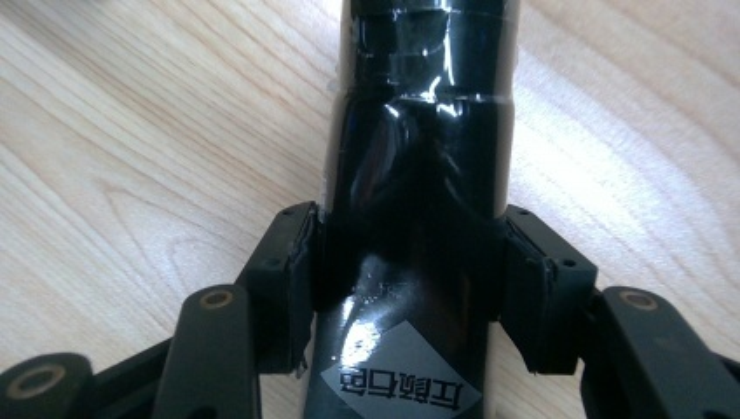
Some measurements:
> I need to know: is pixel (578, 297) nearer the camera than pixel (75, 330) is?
yes
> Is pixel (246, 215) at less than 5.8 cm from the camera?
no
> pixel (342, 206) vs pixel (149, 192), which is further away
pixel (149, 192)
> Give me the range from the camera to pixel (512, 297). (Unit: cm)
8.2
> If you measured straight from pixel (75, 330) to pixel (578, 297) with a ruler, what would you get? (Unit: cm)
15.3
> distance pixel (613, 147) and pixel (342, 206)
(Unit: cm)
8.2
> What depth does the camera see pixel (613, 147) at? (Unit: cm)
10.8
